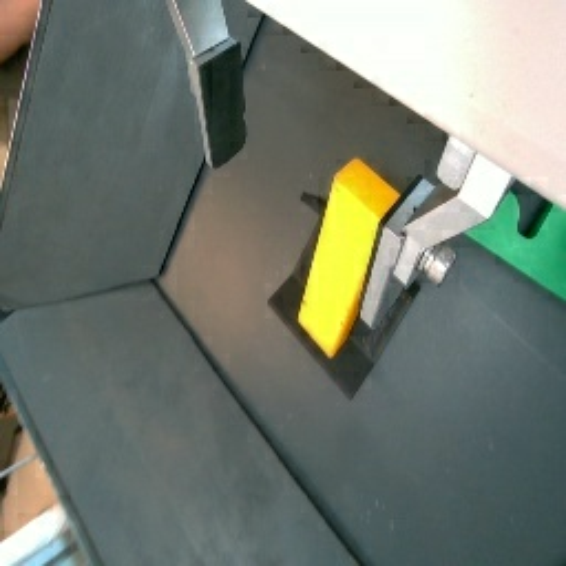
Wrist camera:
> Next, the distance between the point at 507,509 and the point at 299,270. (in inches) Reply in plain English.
As the crow flies, the point at 507,509 to the point at 299,270 is 10.5 in.
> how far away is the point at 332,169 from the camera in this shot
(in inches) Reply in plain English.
The depth at the point at 332,169 is 15.0 in.
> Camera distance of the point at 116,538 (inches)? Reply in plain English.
The point at 116,538 has a depth from the camera of 15.1 in.
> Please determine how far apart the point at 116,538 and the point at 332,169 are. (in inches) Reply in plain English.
Measured point to point, the point at 116,538 and the point at 332,169 are 15.5 in apart.
